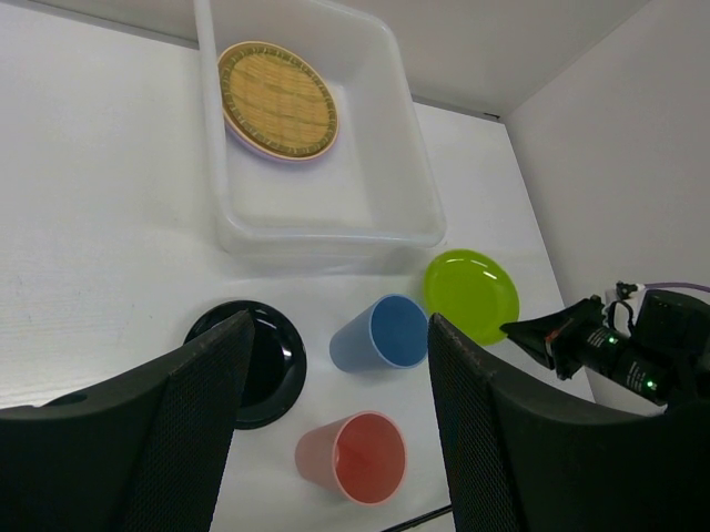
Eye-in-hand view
<question>Compute the distance along the gripper's forward axis from the finger tips to the pink cup at (x=353, y=457). Measure in inches. Roughly is fine. Format: JSON</question>
<answer>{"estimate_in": 3}</answer>
<question>how far to the blue cup at (x=385, y=338) from the fingertips
Measure in inches. Roughly is fine. Format: JSON</question>
<answer>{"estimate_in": 17}</answer>
<question>sideways move needed to align with the black plate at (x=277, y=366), in inches? Roughly is fine. Format: JSON Count right as positive.</question>
<answer>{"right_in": -4}</answer>
<question>Compute the distance along the gripper's forward axis from the finger tips to the black plate. Measure in inches. Roughly is fine. Format: JSON</question>
<answer>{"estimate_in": 6}</answer>
